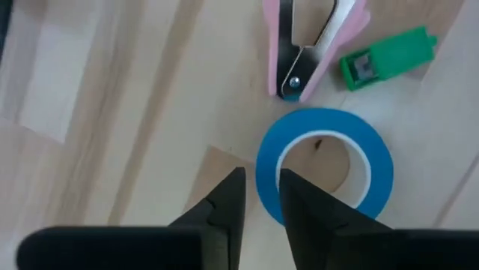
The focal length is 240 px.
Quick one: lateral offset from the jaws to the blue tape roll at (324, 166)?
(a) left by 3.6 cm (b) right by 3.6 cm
b

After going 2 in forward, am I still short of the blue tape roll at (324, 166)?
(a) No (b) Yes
a

